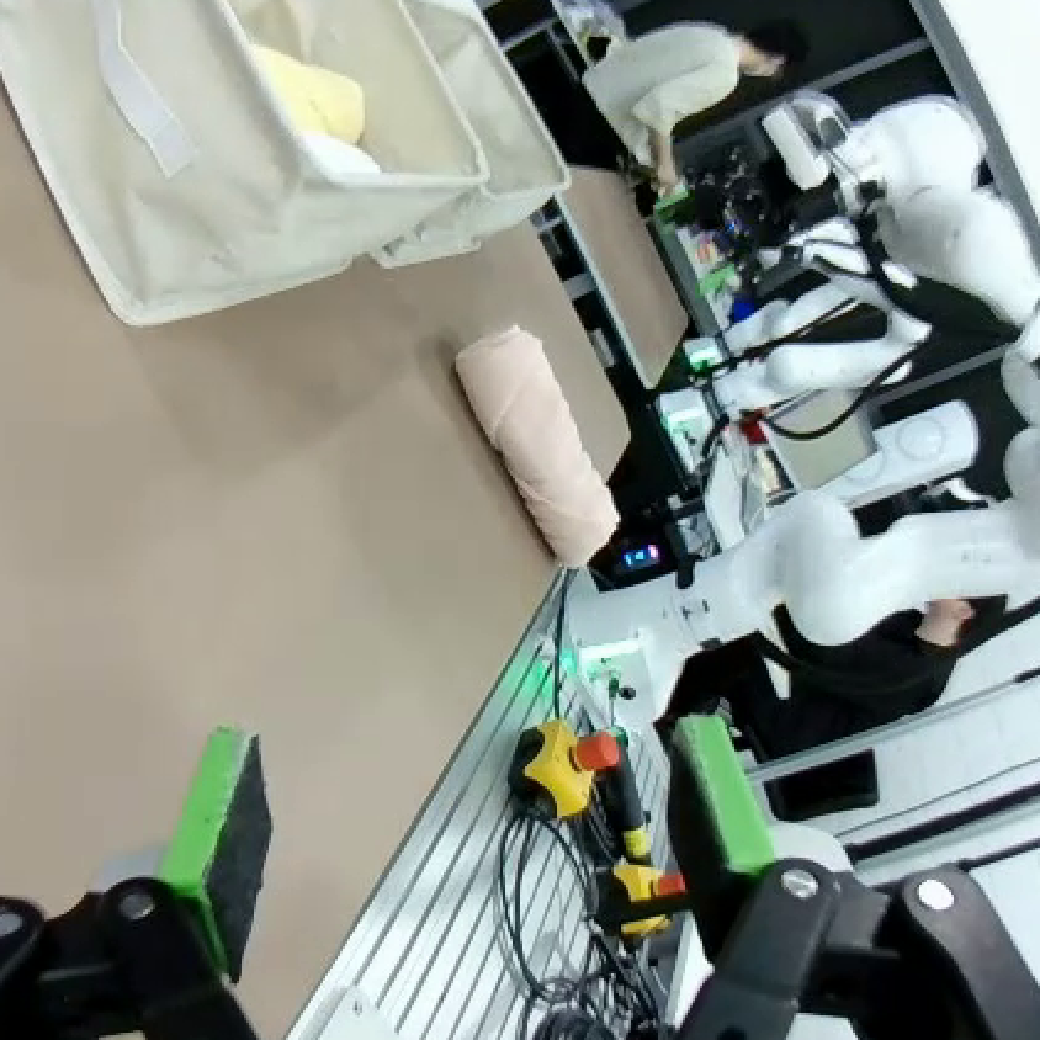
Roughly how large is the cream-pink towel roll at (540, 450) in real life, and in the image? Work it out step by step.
Actual span ≈ 21.4 cm
Endpoints: (488, 336), (590, 558)
Apparent span = √((590 − 488)² + (558 − 336)²) = 244 px
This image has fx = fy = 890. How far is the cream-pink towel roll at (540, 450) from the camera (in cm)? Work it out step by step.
Distance from the camera = focal length × actual span / apparent span = 890 × 21.4 / 244 = 78.1 cm
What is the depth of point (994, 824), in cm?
68.5
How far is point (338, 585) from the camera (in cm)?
51.1
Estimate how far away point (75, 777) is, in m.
0.31
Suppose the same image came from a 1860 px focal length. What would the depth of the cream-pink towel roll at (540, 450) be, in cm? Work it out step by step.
Distance from the camera = focal length × actual span / apparent span = 1860 × 21.4 / 244 = 163.1 cm
